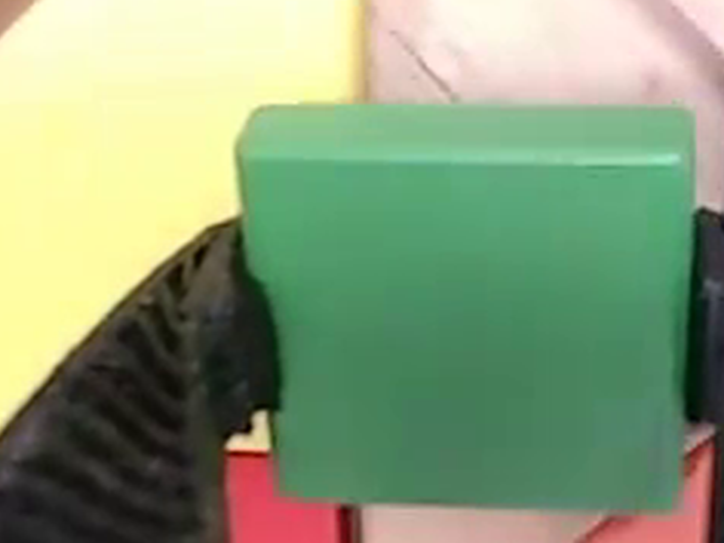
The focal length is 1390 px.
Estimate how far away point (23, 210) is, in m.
0.130
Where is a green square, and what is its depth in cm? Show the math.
Position in the image: (470, 271)
Opposite edges: (272, 304), (689, 310)
Size in the image = sqrt((689 - 272)^2 + (310 - 304)^2) = 417 px
True size ≈ 3.5 cm
Depth = focal length * true size / size in the image = 1390 * 3.5 / 417 = 11.7 cm
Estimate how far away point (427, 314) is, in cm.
11.7
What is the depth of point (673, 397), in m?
0.119
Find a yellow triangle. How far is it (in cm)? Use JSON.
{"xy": [75, 157], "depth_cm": 12.8}
